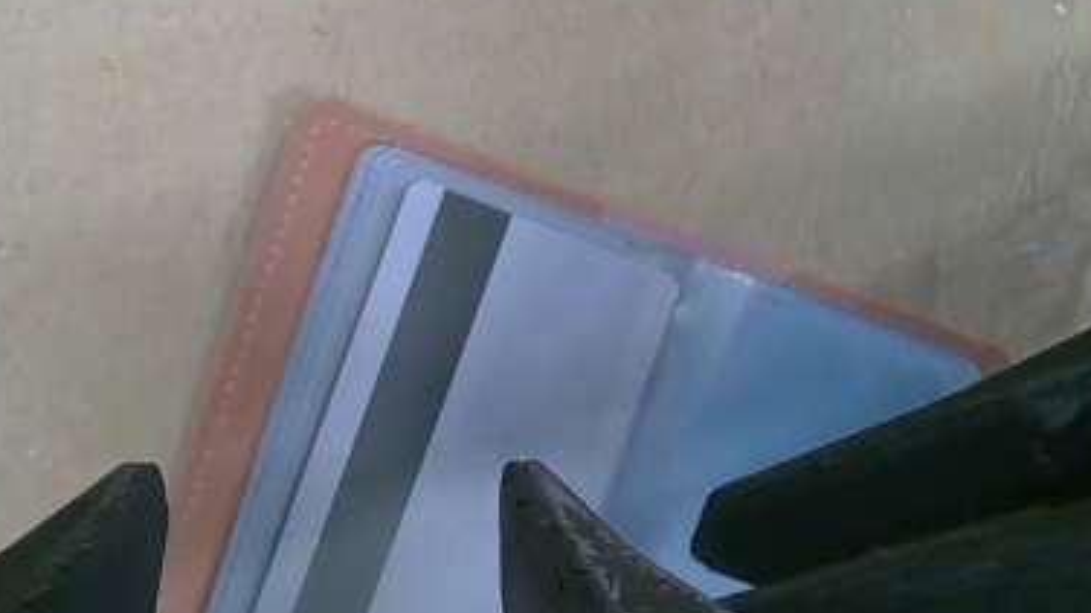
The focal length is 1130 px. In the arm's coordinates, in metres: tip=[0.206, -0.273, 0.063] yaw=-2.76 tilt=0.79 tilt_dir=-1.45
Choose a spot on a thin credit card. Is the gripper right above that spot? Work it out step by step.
Thin credit card: at (509, 332)
Going straight down, the gripper lands at: (273, 424)
Gap right in the image ≈ 0.040 m
Gap up in the image ≈ 0.015 m
Image right, in the arm's axes = (cos(yaw), sin(yaw)) = (cos(-2.76), sin(-2.76)) = (-0.928, -0.372)
Image up, in the arm's axes = (-sin(yaw), cos(yaw)) = (0.372, -0.928)
Move = gap right × image right + gap up × image up = 0.040 × (-0.928, -0.372) + 0.015 × (0.372, -0.928) = (-0.032, -0.029) m
Goal = tip + move = (0.206, -0.273) + (-0.032, -0.029) = (0.174, -0.302) m
Distance to move = √((-0.032)² + (-0.029)²) = 0.043 m
Lined up (within 0.02 m)? 0.043 ≥ 0.02, so no
